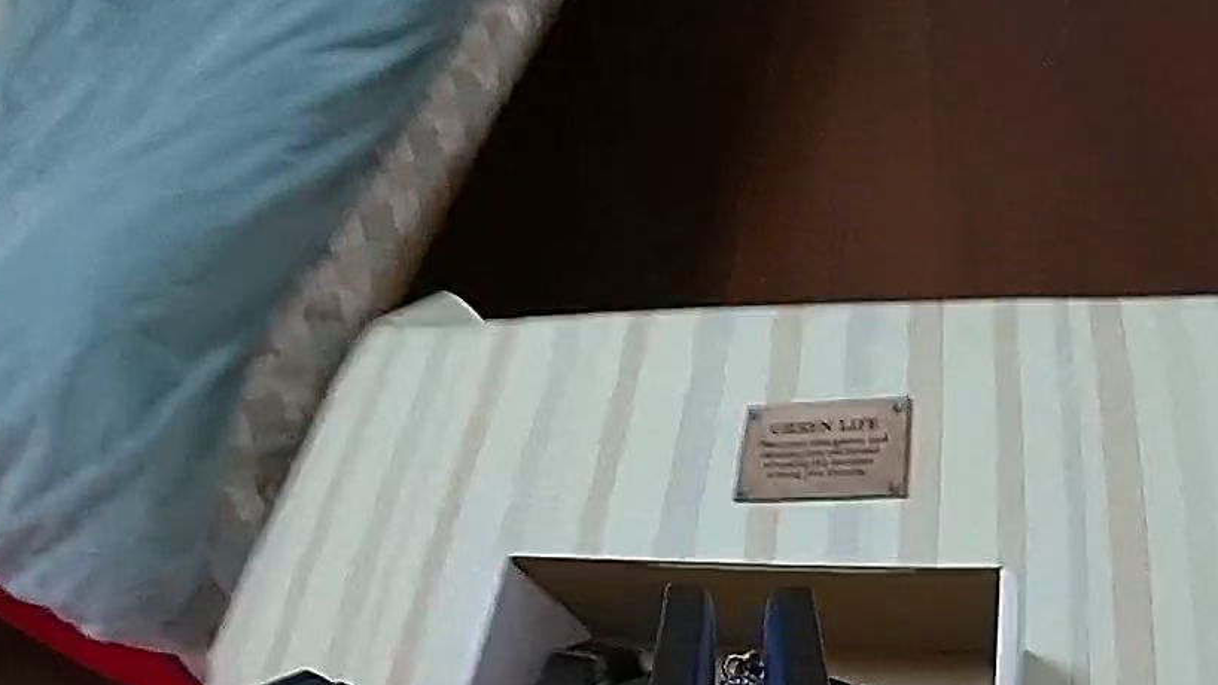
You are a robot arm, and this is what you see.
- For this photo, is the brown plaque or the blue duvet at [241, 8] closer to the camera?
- the brown plaque
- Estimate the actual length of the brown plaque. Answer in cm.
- 7.3cm
